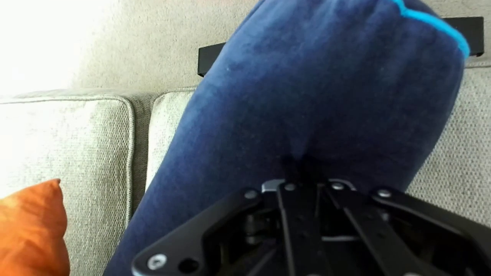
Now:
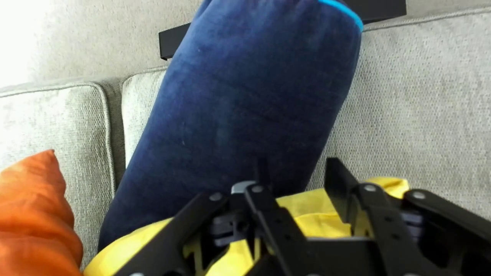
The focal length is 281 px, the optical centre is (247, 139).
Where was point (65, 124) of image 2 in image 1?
[86, 140]
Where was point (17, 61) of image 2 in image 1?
[59, 64]
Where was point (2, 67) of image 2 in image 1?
[46, 68]
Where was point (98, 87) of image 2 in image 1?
[127, 103]
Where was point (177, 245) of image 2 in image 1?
on the gripper
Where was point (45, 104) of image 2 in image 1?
[69, 115]
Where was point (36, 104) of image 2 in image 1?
[61, 114]
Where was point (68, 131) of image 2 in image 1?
[88, 148]
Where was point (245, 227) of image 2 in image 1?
on the gripper
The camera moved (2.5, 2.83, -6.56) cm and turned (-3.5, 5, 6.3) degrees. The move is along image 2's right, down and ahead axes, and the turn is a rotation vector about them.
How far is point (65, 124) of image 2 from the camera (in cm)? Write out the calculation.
Match in image 1: (86, 140)
Lens distortion: small
Without the rotation = (86, 140) rotated by (3.5, -5, -6.3) degrees = (52, 142)
Shift in y = 142 - 124 = 18 px
Pixels from centre = 142 - 139 = 3 px
Depth = (focal length * move down - pixels from centre * move ahead) / shift = (281 * 2.83 - 3 * (-6.56)) / 18 = (795.23 - (-19.68)) / 18 = 814.91 / 18 = 45.3 cm
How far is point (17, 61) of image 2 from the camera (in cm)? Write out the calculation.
Match in image 1: (59, 64)
Lens distortion: small
Without the rotation = (59, 64) rotated by (3.5, -5, -6.3) degrees = (9, 64)
Shift in x = 9 - 17 = -8 px, too small to triangulate
Depth: about 113.6 cm
